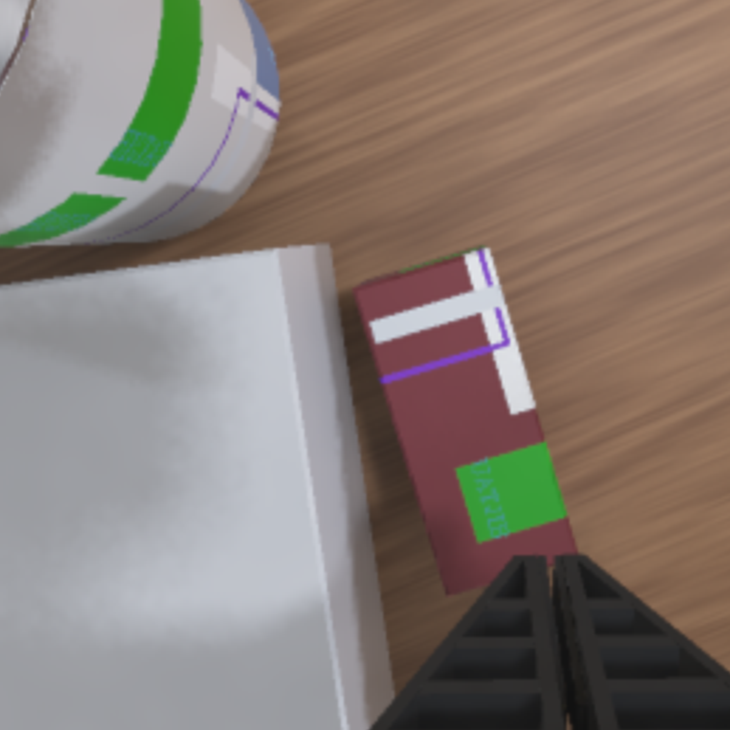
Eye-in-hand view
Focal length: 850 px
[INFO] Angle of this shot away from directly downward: 10°
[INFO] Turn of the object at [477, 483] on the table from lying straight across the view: 73°
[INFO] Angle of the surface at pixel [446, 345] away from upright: 90°
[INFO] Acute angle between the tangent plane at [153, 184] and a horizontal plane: 90°
